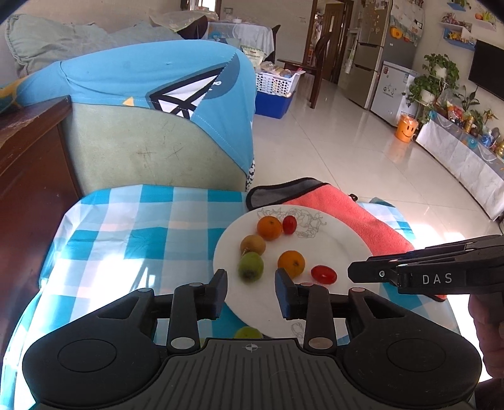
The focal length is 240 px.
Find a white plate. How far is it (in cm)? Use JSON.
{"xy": [328, 242], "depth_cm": 30.9}
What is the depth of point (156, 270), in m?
0.257
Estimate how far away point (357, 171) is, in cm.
122.2
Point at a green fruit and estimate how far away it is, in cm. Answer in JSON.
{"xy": [247, 332], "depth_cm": 18.9}
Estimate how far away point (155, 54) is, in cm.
23.9
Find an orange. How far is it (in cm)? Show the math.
Position in the image: (268, 225)
Edges: (260, 219), (278, 236)
Apparent span = √((278 - 260)² + (236 - 219)²) = 25 px
Real span ≈ 3.2 cm
Depth = focal length · real span / apparent span = 240 · 3.2 / 25 = 30.7 cm
